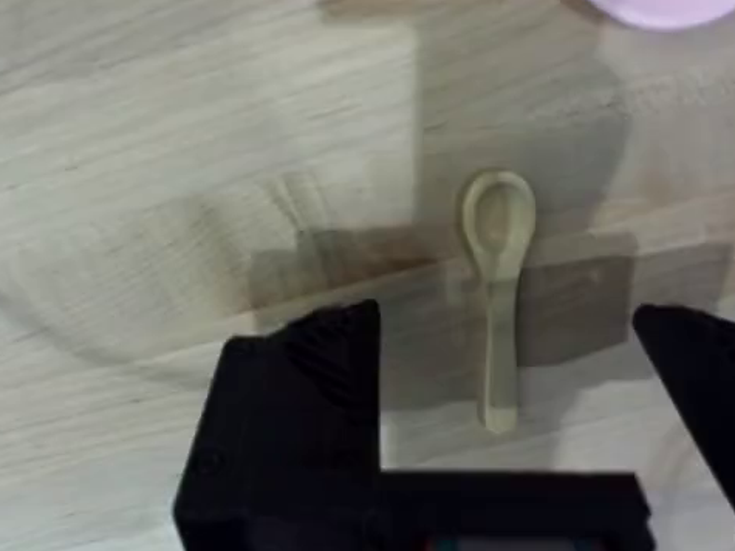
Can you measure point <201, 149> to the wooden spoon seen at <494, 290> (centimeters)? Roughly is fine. ~11 centimeters
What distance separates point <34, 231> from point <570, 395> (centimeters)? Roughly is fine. I'd say 21 centimeters.
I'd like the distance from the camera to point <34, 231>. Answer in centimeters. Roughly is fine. Looks like 19 centimeters.
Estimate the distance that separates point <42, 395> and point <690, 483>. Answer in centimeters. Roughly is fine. Around 28 centimeters, point to point.
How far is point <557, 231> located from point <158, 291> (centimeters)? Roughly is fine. Around 15 centimeters, point to point.
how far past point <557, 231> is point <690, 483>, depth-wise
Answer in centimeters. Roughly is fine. Point <690, 483> is farther by 5 centimeters.
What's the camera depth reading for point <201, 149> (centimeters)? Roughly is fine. About 19 centimeters.
